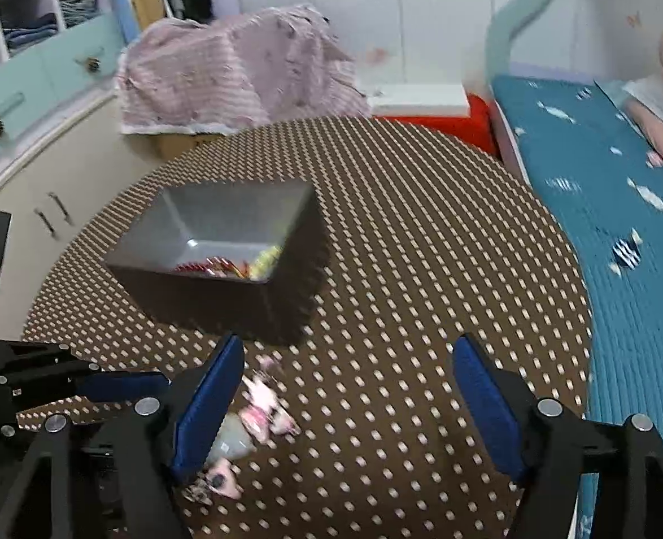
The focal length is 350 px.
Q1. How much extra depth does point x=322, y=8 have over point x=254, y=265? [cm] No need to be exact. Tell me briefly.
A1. About 94 cm.

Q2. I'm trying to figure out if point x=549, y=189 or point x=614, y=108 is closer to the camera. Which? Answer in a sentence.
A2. Point x=549, y=189 is closest.

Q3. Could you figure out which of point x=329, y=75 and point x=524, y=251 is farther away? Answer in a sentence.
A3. Point x=329, y=75 is farther.

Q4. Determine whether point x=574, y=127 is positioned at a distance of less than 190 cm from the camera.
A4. Yes.

